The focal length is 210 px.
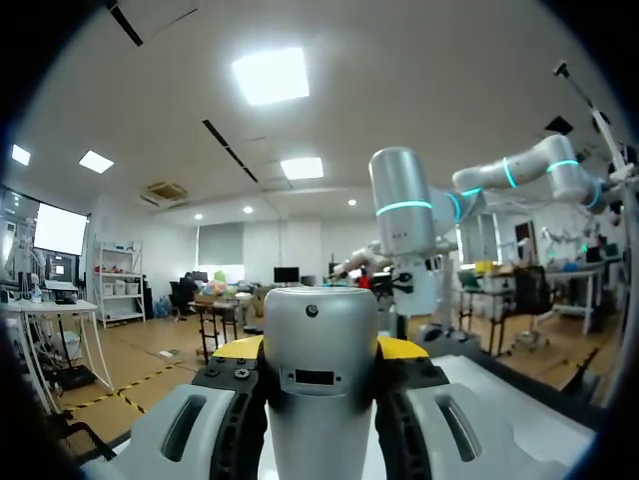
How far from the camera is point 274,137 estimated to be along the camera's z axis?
7.616 ft

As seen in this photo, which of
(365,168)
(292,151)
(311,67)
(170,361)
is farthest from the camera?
(365,168)

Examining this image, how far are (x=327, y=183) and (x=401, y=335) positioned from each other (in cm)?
368.9

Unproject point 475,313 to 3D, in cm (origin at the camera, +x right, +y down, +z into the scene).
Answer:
(264.1, 115.2, 287.8)

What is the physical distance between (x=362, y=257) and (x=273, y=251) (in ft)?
11.784

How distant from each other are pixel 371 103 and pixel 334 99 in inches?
15.48

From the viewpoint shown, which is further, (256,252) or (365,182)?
(256,252)

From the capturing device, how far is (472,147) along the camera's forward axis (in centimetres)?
231.7

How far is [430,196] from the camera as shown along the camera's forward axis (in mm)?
362

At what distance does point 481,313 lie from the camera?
272.9cm

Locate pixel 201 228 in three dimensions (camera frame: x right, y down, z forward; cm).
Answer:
(-328.6, -50.6, 495.4)

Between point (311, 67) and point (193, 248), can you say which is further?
point (193, 248)

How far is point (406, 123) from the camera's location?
207.4 cm

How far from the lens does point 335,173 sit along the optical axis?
341.3 centimetres

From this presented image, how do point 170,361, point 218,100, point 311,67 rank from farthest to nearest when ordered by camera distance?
point 170,361
point 218,100
point 311,67

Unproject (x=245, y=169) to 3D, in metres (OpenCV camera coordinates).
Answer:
(-1.242, -1.220, 2.996)

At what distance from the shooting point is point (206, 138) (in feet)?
6.738

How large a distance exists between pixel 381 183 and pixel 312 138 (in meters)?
2.447

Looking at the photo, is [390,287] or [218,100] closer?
[390,287]

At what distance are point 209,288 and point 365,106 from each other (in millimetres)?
2483

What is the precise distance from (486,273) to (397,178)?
459.1 cm

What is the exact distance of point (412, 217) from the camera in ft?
1.002

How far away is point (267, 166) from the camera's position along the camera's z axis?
299.9 centimetres
